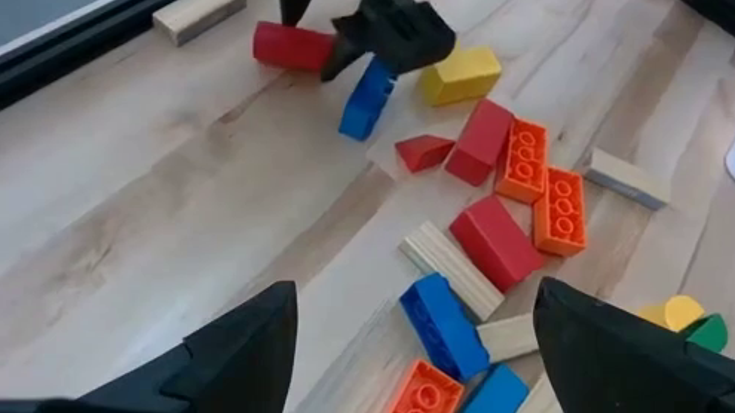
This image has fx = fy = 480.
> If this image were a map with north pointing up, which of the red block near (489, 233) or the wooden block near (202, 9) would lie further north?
the wooden block
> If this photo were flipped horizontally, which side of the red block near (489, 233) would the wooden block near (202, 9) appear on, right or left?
right
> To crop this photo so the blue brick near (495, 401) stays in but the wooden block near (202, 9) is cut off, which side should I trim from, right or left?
left
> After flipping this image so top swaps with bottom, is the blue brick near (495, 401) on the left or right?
right
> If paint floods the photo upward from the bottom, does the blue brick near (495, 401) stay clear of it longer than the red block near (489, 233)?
no
